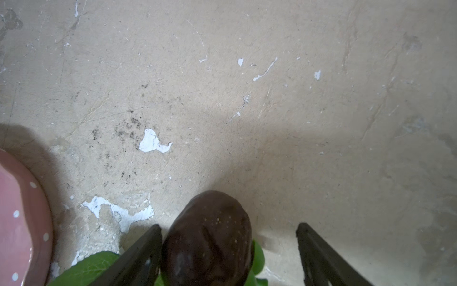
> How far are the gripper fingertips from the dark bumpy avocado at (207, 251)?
Around 0.7 inches
